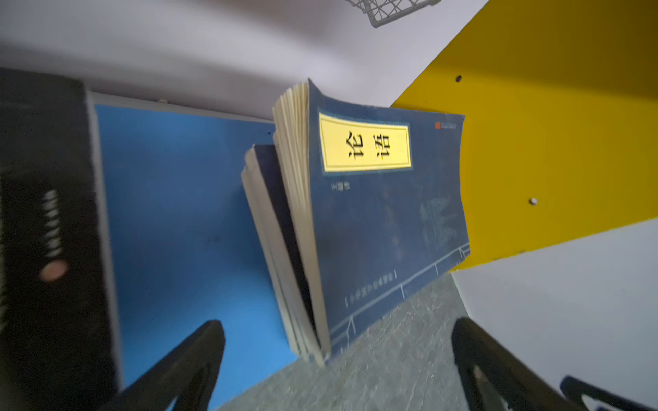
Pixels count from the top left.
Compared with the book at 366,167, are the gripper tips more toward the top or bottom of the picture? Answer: The gripper tips are nearer the bottom of the picture than the book at 366,167.
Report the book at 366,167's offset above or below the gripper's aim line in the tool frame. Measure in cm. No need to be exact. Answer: Move 4 centimeters up.
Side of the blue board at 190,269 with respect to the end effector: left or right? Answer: My answer: left.
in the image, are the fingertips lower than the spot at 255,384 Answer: No.
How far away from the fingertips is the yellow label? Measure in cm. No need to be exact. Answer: Approximately 10 centimeters.
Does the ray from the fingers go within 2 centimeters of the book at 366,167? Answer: No
